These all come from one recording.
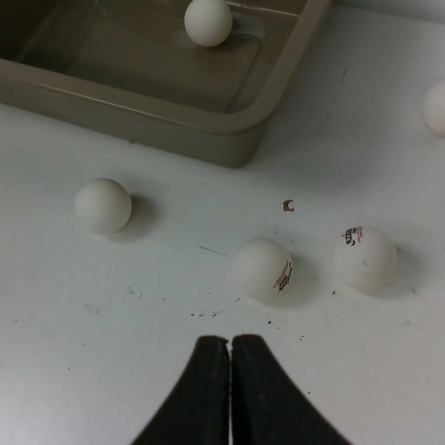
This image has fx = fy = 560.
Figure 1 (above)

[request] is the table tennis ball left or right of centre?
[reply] Left.
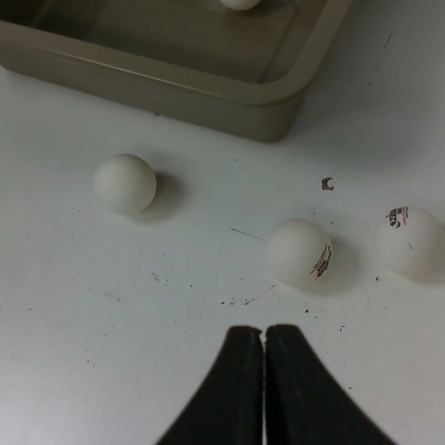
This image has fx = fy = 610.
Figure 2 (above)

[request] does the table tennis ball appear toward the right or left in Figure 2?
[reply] Left.
